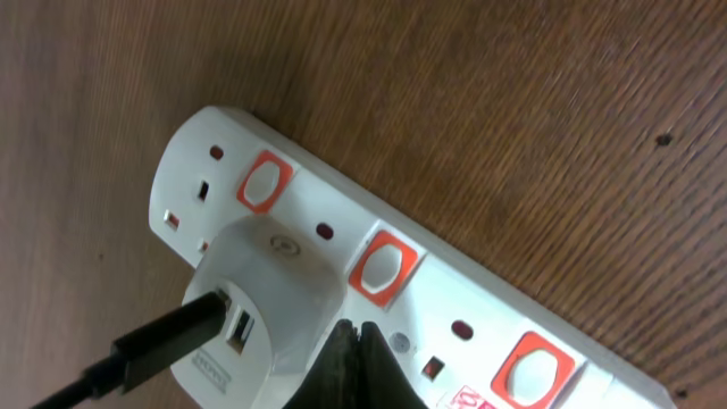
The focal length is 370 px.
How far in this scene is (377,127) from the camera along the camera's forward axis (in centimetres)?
14.5

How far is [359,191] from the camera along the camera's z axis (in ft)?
0.468

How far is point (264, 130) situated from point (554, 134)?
4.33 inches

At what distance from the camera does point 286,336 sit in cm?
10.4

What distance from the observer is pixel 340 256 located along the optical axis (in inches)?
5.03

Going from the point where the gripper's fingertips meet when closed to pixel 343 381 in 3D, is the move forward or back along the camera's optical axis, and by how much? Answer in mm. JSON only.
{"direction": "back", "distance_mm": 32}

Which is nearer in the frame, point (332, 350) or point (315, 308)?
point (332, 350)

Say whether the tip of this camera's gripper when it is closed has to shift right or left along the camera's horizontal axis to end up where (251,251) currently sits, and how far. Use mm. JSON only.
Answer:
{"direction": "left", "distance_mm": 31}

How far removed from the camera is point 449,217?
138mm

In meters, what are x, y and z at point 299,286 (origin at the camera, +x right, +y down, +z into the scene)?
(-0.017, 0.024, 0.106)

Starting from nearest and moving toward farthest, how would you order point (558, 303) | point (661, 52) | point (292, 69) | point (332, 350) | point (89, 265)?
1. point (332, 350)
2. point (661, 52)
3. point (558, 303)
4. point (292, 69)
5. point (89, 265)

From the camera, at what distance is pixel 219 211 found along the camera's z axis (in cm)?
14.9

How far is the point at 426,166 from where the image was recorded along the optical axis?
13.9cm

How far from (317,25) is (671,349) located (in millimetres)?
169

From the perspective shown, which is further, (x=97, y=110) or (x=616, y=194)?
(x=97, y=110)

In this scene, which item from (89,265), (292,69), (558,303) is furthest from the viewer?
(89,265)

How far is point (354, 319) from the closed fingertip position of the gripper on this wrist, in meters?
0.033

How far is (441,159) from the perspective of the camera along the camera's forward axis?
136 mm

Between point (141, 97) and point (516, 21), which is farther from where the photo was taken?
point (141, 97)

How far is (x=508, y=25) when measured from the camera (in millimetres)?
121

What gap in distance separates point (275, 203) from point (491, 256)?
0.082 metres

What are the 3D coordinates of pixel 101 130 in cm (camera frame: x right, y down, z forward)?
(-15.7, -4.5, 22.2)

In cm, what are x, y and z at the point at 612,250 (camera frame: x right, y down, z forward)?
(8.1, 1.5, 11.7)

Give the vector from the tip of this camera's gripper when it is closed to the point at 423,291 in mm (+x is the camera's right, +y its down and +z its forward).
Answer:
(20, -6, 24)

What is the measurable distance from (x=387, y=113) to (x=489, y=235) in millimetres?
60

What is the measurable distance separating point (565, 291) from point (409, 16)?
4.39 inches
